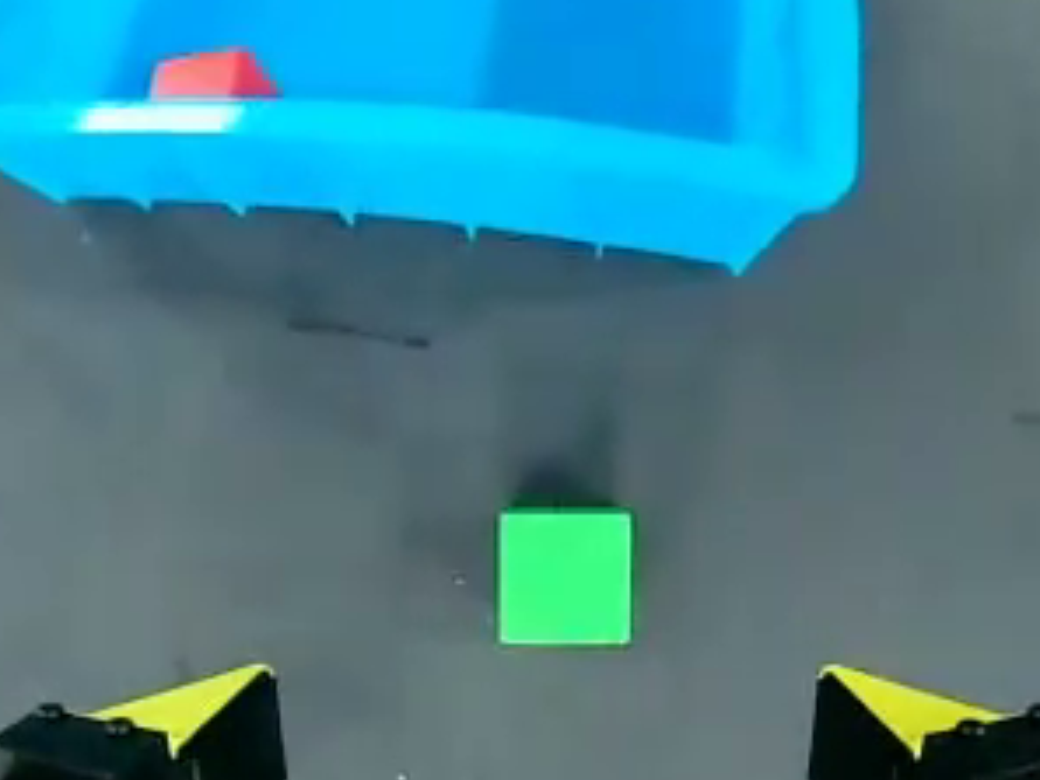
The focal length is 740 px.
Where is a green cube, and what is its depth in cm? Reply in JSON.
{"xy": [562, 557], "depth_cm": 15.8}
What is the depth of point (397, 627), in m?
0.182
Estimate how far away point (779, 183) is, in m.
0.124
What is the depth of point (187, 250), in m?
0.188
